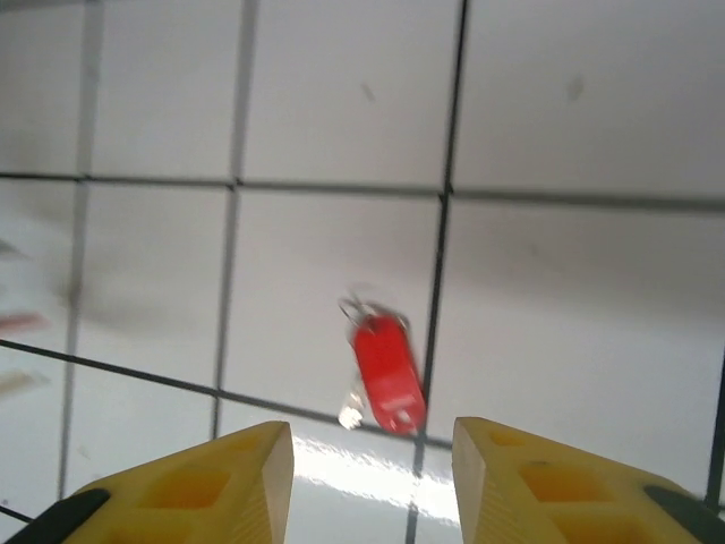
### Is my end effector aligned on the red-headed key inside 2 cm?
no

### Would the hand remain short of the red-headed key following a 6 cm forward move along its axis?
yes

